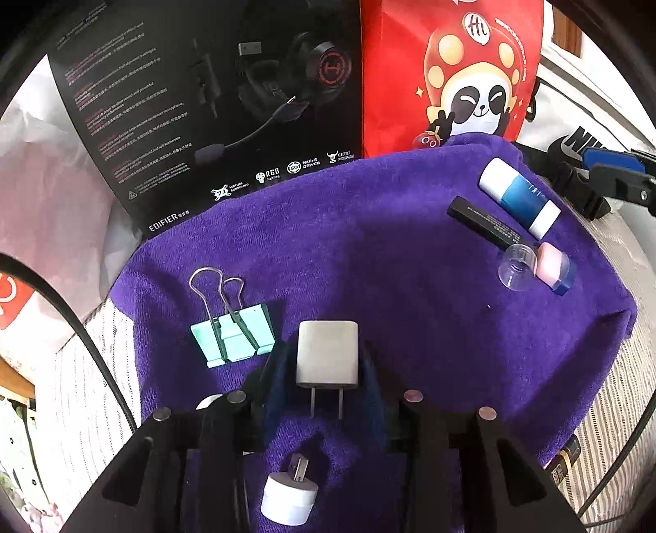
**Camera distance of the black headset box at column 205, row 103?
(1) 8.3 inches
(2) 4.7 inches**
2

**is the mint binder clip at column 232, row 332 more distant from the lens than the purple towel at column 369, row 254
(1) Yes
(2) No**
2

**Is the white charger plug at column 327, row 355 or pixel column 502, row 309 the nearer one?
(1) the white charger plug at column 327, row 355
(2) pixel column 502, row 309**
1

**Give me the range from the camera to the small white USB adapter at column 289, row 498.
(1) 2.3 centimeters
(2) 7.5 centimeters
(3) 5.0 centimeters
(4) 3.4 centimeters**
2

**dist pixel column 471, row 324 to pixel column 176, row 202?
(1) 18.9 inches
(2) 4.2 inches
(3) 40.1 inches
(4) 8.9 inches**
4

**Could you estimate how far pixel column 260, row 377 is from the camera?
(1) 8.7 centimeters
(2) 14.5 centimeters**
1

